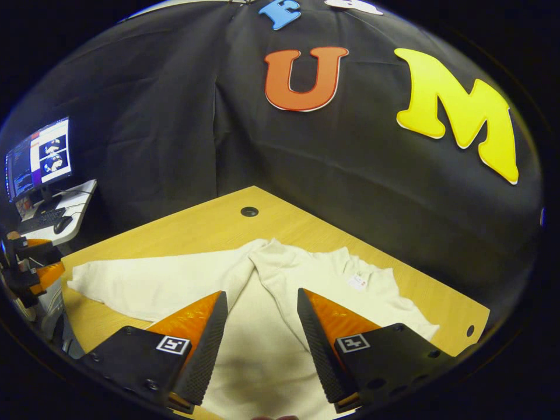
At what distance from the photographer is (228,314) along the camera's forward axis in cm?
26.2

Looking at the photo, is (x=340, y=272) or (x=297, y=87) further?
(x=297, y=87)

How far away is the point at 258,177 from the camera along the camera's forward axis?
737 millimetres

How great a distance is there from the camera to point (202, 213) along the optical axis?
21.68 inches

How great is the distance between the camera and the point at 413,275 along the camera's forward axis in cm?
38.9

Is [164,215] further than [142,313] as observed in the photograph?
Yes

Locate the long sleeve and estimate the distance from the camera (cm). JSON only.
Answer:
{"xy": [151, 286], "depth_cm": 27.6}

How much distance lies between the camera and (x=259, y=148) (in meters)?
0.674

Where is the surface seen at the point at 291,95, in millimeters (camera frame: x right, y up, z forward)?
(48, 417, 496)

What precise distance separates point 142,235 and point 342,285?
1.721 ft

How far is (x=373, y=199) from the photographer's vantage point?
45.8 cm

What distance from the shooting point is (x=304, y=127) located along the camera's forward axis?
1.691 feet

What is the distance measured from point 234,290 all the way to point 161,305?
0.145 metres

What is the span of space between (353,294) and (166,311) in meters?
0.359

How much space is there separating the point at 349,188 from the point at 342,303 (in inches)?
13.34

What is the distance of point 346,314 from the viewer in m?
0.097

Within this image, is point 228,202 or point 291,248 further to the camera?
point 228,202

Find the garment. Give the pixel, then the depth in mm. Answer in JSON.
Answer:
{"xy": [262, 344], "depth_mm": 214}

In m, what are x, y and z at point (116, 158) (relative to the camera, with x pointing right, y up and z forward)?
(-0.776, 0.295, 0.608)
